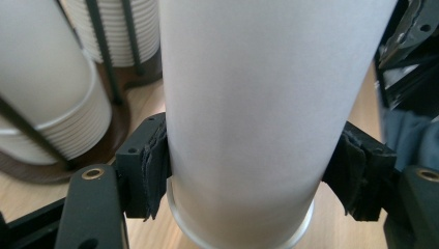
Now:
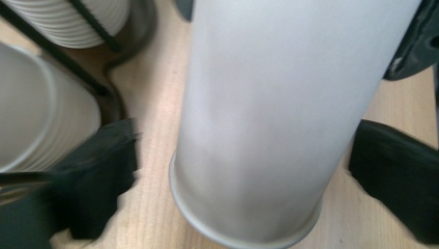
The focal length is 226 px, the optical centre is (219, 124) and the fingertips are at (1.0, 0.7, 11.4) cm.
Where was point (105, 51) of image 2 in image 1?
[131, 72]
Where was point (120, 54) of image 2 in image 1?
[141, 78]
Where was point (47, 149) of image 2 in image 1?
[70, 125]
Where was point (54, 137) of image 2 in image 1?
[79, 117]
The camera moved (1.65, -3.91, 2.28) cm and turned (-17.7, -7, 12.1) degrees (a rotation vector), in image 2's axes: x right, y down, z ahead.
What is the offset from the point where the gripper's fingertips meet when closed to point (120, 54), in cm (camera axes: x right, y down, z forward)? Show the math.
Same point in image 1: (141, 78)
Lens distortion: small
Without the rotation = (141, 78) rotated by (17.7, 7, -12.1) degrees = (148, 18)
Parallax in y = 18 − 54 = -36 px
Pixels from centre = 18 − 124 = -106 px
Depth = (focal length × move down − pixels from centre × move ahead) / parallax = (226 × (-3.91) − (-106) × 2.28) / (-36) = (-883.66 − (-241.68)) / (-36) = -641.98 / (-36) = 17.8 cm
Right of the camera = (x − centre x) × depth / focal length = (120 − 219) × 17.8 / 226 = -7.8 cm
Down from the camera = (y − centre y) × depth / focal length = (54 − 124) × 17.8 / 226 = -5.5 cm
Offset = (right, down, depth) − fingertips = (-7.8, -5.5, 17.8) − (1.0, 0.7, 11.4) = (-8.8, -6.2, 6.4) cm
Between the fingers? no
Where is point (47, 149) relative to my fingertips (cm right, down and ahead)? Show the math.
Same point in image 1: (70, 125)
Lens distortion: small
Without the rotation = (70, 125) rotated by (17.7, 7, -12.1) degrees = (100, 84)
Parallax in y = 84 − 149 = -65 px
Pixels from centre = 84 − 124 = -40 px
Depth = (focal length × move down − pixels from centre × move ahead) / parallax = (226 × (-3.91) − (-40) × 2.28) / (-65) = (-883.66 − (-91.2)) / (-65) = -792.46 / (-65) = 12.2 cm
Right of the camera = (x − centre x) × depth / focal length = (47 − 219) × 12.2 / 226 = -9.3 cm
Down from the camera = (y − centre y) × depth / focal length = (149 − 124) × 12.2 / 226 = 1.3 cm
Offset = (right, down, depth) − fingertips = (-9.3, 1.3, 12.2) − (1.0, 0.7, 11.4) = (-10.3, 0.6, 0.8) cm
Between the fingers? no
